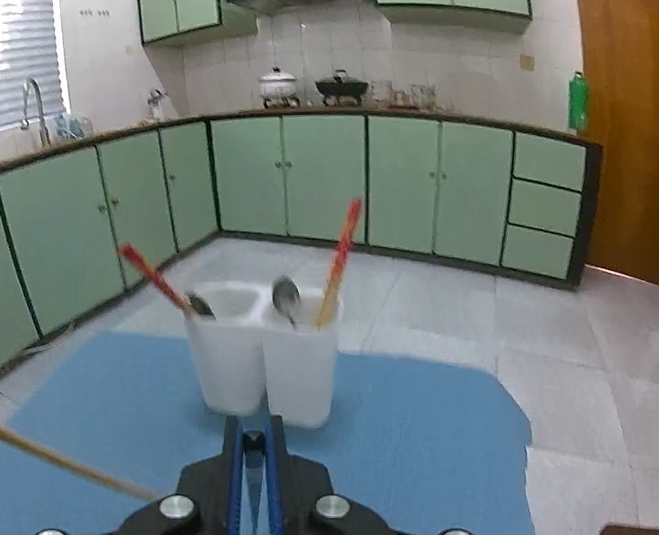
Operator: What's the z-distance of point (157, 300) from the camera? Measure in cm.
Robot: The depth of point (157, 300) is 168.6 centimetres.
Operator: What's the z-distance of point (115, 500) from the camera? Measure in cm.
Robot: The depth of point (115, 500) is 28.4 centimetres.
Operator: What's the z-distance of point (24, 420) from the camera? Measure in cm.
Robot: The depth of point (24, 420) is 35.9 centimetres.
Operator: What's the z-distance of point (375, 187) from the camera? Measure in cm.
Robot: The depth of point (375, 187) is 204.6 centimetres.
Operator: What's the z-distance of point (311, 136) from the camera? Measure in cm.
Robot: The depth of point (311, 136) is 205.0 centimetres.
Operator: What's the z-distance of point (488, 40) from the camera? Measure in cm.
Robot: The depth of point (488, 40) is 196.8 centimetres.
